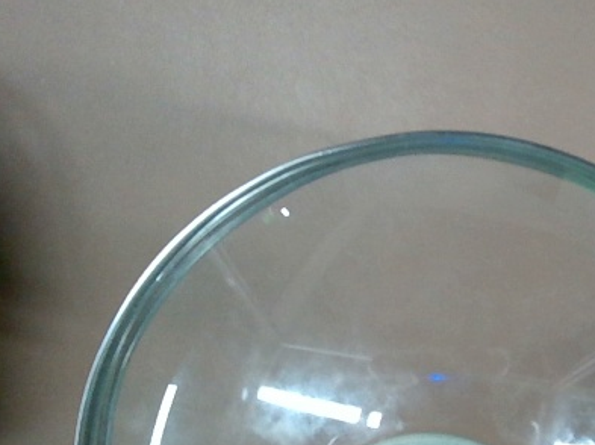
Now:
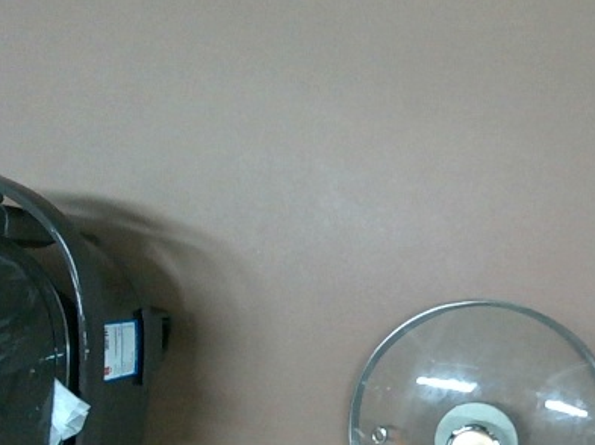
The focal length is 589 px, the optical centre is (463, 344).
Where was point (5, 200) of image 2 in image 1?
out of view
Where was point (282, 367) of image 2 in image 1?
[99, 235]
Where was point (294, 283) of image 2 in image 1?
[95, 121]
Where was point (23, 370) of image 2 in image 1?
out of view
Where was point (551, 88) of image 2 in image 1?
out of view
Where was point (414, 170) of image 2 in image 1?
out of view
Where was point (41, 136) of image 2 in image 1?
out of view
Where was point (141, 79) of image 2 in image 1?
out of view
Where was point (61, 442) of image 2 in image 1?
out of view
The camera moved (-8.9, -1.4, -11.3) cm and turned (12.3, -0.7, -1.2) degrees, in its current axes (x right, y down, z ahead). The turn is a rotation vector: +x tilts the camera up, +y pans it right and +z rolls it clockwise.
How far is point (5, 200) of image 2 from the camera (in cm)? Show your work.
In image 1: out of view, so can't triangulate
Estimated depth ≈ 43.4 cm
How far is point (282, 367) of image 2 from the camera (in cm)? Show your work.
In image 1: (99, 235)
Lens distortion: small
Corrected for the turn = (99, 235) rotated by (-12.3, 0.7, 1.2) degrees = (116, 356)
Disparity in x = 116 − 282 = -166 px
Pixels from centre = 116 − 463 = -347 px
Depth = (focal length × move right − pixels from centre × move ahead) ÷ disparity = (589 × (-8.9) − (-347) × (-11.3)) ÷ (-166) = (-5242.1 − 3921.1) ÷ (-166) = -9163.2 ÷ (-166) = 55.2 cm
